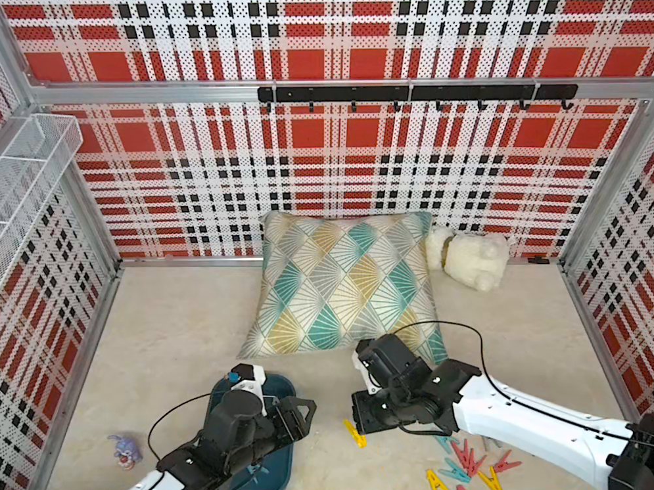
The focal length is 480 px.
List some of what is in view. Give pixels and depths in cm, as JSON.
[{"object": "teal clothespin pile", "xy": [453, 471], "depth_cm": 88.1}, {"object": "yellow clothespin", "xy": [436, 486], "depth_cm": 85.8}, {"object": "white plush teddy bear", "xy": [468, 262], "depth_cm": 113.0}]
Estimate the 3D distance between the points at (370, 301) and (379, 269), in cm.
8.0
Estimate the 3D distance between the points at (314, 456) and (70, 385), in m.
0.578
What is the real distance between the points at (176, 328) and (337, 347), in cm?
39.7
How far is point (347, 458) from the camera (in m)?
0.900
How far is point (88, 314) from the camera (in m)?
1.173
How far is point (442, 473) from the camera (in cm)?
87.9
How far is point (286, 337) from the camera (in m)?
0.949
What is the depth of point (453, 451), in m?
0.906
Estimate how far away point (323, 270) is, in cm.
99.6
